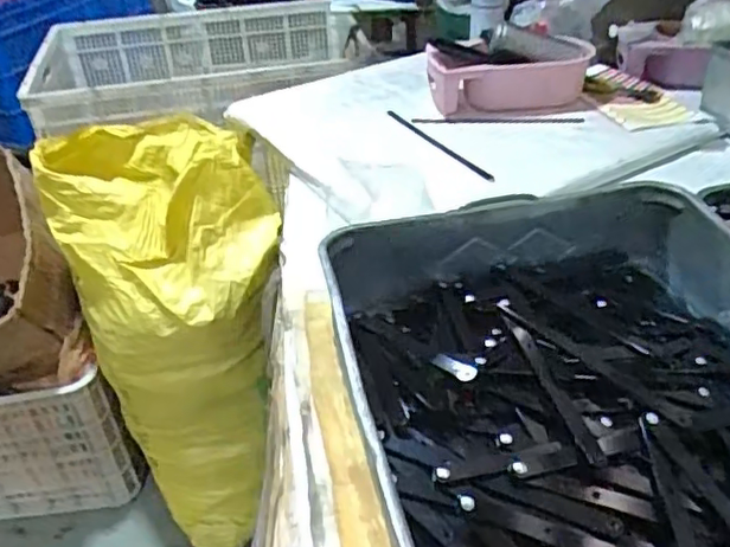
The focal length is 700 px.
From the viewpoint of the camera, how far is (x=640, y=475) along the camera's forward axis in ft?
1.79

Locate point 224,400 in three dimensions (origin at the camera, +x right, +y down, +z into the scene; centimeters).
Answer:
(-25.6, 23.3, 128.5)

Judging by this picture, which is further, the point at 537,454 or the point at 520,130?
the point at 520,130

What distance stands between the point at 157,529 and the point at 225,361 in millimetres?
546

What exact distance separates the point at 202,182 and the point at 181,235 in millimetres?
118

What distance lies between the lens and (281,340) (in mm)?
805

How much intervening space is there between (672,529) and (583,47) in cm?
96.5

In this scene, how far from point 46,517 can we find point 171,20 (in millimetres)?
1668

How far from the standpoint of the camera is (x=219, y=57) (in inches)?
103.28

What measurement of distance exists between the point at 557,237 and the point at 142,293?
71.4 cm

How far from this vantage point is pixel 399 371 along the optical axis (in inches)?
26.14

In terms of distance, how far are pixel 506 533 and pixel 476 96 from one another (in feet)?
3.04

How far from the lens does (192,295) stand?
46.55 inches

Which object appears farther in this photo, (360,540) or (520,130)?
(520,130)

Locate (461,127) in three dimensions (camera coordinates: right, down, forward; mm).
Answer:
(171, -259, 1237)

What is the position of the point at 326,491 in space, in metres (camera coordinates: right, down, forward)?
(-0.034, 0.194, 0.623)

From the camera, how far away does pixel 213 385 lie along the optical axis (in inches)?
49.59

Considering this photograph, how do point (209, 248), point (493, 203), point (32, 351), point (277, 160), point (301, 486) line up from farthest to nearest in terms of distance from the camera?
point (277, 160) → point (32, 351) → point (209, 248) → point (493, 203) → point (301, 486)

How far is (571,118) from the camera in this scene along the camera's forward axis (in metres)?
1.20

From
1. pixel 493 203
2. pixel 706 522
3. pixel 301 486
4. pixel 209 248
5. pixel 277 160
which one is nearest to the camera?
pixel 706 522

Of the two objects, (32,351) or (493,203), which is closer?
(493,203)

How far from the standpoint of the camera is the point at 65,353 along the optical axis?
1357mm

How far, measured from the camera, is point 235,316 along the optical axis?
119.4 centimetres
